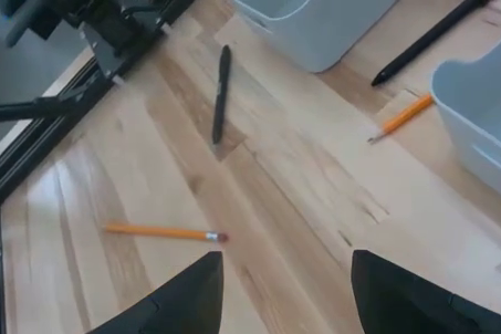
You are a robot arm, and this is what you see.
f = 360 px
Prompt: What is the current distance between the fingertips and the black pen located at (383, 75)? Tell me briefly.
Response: Something like 25.9 cm.

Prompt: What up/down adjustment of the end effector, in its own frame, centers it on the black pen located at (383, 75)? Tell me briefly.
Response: Move the gripper 4.9 cm up.

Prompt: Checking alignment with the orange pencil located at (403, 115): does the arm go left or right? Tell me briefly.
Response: Hmm, right.

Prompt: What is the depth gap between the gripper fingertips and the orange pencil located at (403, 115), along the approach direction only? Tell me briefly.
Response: 20.0 cm forward.

